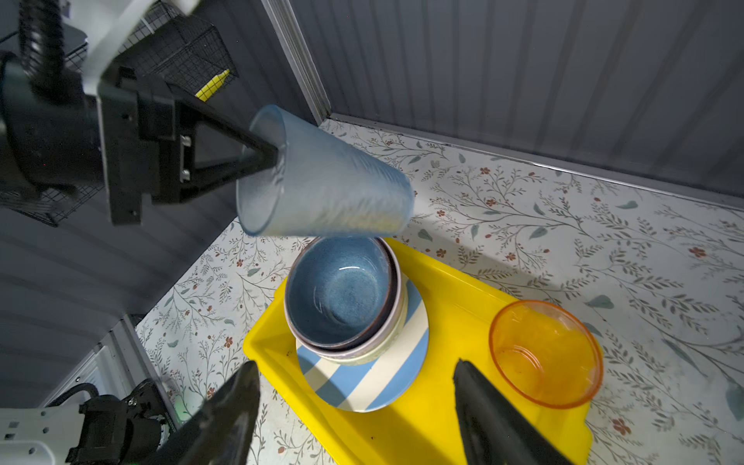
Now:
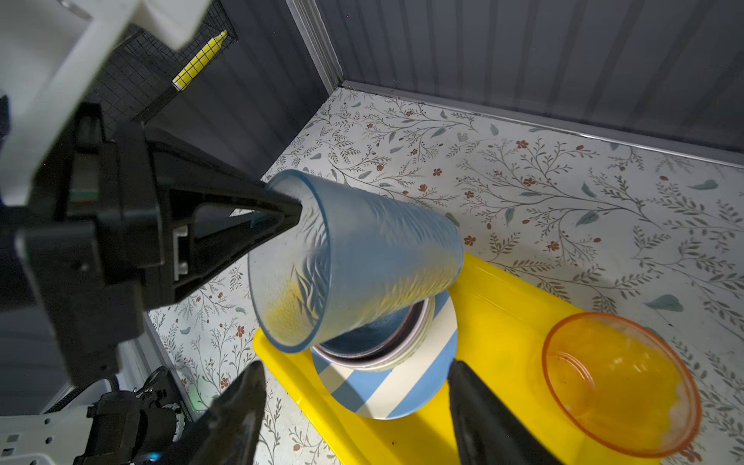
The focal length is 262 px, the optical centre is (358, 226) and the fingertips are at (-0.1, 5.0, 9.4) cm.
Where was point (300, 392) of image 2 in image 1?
[288, 390]
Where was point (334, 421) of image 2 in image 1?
[319, 416]
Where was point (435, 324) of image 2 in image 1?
[409, 324]
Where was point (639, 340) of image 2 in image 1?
[564, 322]
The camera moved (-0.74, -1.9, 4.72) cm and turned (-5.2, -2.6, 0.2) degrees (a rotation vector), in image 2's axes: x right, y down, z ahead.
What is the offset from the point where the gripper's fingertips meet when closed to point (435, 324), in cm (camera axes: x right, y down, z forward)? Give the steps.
In image 1: (409, 324)
Lens distortion: small
Corrected for the turn = (409, 324) rotated by (5.2, 2.6, -0.2) degrees = (420, 298)
Parallax in y = 298 - 324 = -26 px
Pixels from centre = 298 - 226 = 72 px
Depth = (focal length * move down - pixels from centre * move ahead) / parallax = (262 * (-1.9) - 72 * 4.72) / (-26) = (-497.8 - 339.84) / (-26) = -837.64 / (-26) = 32.2 cm
Right of the camera ~ 9.5 cm
Down from the camera ~ 11.4 cm
Offset = (right, down, depth) - fingertips = (9.5, 11.4, 32.2) - (-0.1, 5.0, 9.4) = (9.6, 6.4, 22.8) cm
Is that point where the fingertips would close? no
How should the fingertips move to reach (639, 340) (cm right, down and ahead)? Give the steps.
In image 1: (564, 322)
Lens distortion: small
Corrected for the turn = (564, 322) rotated by (5.2, 2.6, -0.2) degrees = (578, 298)
Parallax in x = 578 - 639 = -61 px
Pixels from centre = 578 - 358 = 220 px
Depth = (focal length * move right - pixels from centre * move ahead) / parallax = (262 * (-0.74) - 220 * 4.72) / (-61) = (-193.88 - 1038.4) / (-61) = -1232.28 / (-61) = 20.2 cm
Right of the camera ~ 21.9 cm
Down from the camera ~ 8.2 cm
Offset = (right, down, depth) - fingertips = (21.9, 8.2, 20.2) - (-0.1, 5.0, 9.4) = (22.0, 3.2, 10.8) cm
Is that point where the fingertips would close? no
